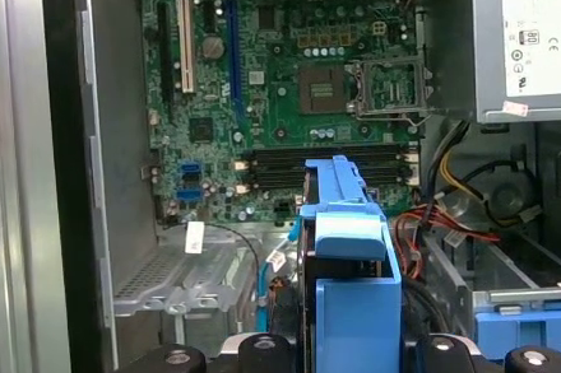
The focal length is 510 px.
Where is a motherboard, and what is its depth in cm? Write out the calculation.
Position in the image: (277, 70)
Endpoints: (148, 94), (425, 84)
Size in pixels = √((425 − 148)² + (94 − 84)²) = 277 px
Real size ≈ 24.5 cm
Distance = focal length × real size ÷ size in pixels = 510 × 24.5 ÷ 277 = 45.1 cm
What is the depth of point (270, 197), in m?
0.458
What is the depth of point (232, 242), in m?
0.458
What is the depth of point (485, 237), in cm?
41.1
